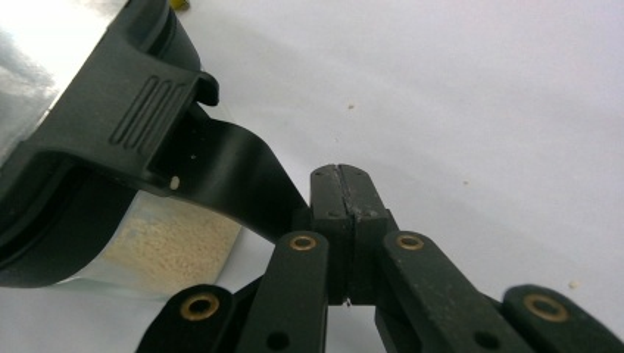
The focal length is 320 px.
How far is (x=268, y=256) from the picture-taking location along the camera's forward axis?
0.133 metres

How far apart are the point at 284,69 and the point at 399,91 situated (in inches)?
2.46

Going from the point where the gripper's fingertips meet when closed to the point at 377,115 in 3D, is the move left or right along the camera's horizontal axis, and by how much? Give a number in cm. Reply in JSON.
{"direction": "right", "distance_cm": 2.3}

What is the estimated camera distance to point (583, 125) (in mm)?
134

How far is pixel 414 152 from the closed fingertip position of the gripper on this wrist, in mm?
50

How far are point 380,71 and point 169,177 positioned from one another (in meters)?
0.129

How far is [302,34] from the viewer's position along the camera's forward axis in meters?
0.183

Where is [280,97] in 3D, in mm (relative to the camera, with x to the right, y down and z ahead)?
(-16, -41, 166)

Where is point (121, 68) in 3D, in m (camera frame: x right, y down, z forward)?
(-0.039, -0.022, 0.065)

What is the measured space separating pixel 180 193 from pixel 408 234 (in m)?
0.051

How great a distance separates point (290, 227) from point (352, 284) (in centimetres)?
2.1

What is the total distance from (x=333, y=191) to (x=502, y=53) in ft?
0.423

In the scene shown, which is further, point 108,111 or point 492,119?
point 492,119

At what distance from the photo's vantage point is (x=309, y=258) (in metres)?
0.065

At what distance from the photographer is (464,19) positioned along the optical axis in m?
0.169

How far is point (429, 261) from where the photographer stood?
0.064 metres

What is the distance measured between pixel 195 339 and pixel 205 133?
4.3cm

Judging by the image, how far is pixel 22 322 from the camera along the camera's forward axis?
0.138m

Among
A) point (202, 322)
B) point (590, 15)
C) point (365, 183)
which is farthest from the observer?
point (590, 15)

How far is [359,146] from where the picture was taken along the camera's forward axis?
14.7 centimetres

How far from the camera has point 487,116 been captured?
0.143 metres

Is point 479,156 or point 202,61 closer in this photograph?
point 479,156

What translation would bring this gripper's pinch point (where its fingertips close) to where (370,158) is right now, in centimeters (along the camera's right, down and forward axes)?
(1.8, -1.5, 3.2)

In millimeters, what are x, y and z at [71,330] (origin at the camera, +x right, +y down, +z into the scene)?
(-101, 65, 133)

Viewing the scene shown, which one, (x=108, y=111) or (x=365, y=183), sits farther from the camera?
(x=365, y=183)

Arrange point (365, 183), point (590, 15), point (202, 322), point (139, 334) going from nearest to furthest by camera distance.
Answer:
point (202, 322)
point (365, 183)
point (139, 334)
point (590, 15)

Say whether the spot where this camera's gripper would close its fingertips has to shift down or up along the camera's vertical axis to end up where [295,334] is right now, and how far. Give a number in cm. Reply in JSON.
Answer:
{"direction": "down", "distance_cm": 1.7}
